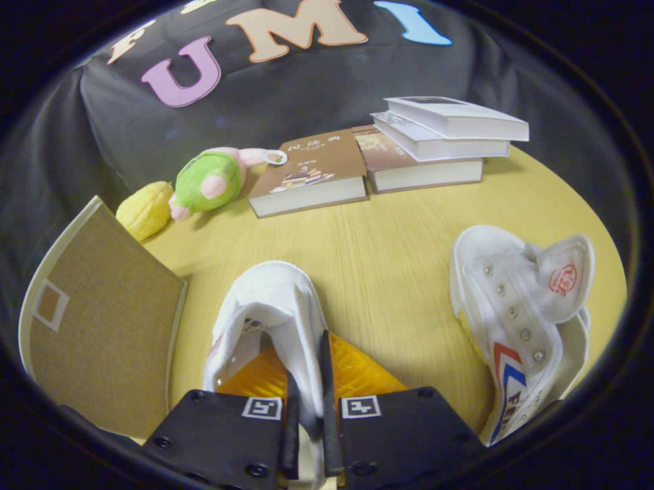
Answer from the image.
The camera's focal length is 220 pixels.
<question>Work out which of the surface at x=333, y=374 and the yellow table at x=390, y=232 is closer to the camera. Reply in plain English.</question>
<answer>For the surface at x=333, y=374 versus the yellow table at x=390, y=232, closer to the camera is the surface at x=333, y=374.</answer>
<question>Is the yellow plush out past 0.6 m from the camera?</question>
<answer>nope</answer>
<question>Could you check if the surface at x=455, y=318 is closer to the camera than 0.1 m?</question>
<answer>nope</answer>
<question>Nearer to camera: the surface at x=144, y=242, or the surface at x=180, y=367? Reply in plain English.</question>
<answer>Between the surface at x=144, y=242 and the surface at x=180, y=367, the one closer to the camera is the surface at x=180, y=367.</answer>
<question>Locate a brown book and estimate the distance from the camera (m).</question>
<answer>x=312, y=173, 0.301 m</answer>
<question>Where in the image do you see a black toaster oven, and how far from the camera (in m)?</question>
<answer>I can't find the black toaster oven in this picture.</answer>
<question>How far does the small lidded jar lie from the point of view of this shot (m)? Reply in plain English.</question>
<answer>I can't tell, because I don't see any small lidded jar.</answer>
